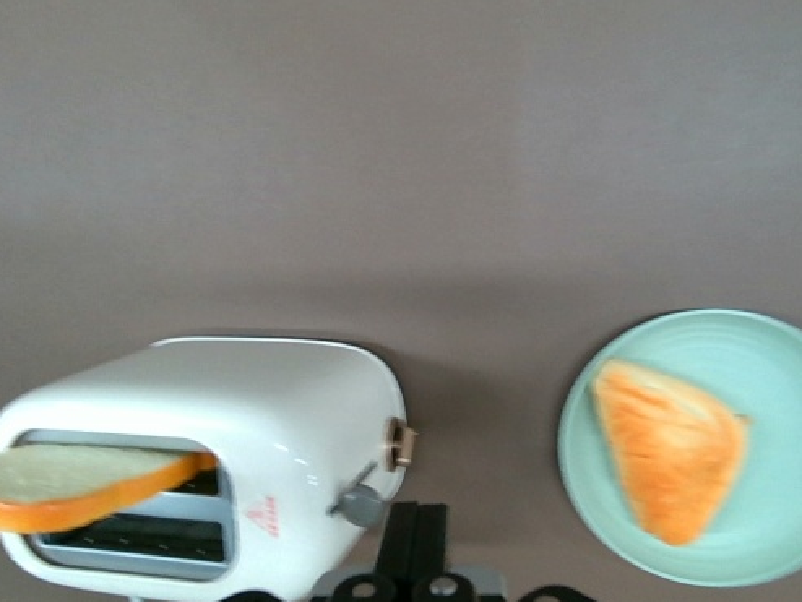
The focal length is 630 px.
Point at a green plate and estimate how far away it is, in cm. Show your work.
Pixel: (797, 497)
Endpoints: (709, 585), (725, 310)
Size in pixels = sqrt((725 - 709)**2 + (585 - 310)**2) = 275 px
Real size ~ 19.7 cm
Depth = focal length * real size / size in pixels = 630 * 19.7 / 275 = 45.1 cm
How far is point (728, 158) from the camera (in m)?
0.410
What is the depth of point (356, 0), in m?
0.445
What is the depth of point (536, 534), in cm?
47.8
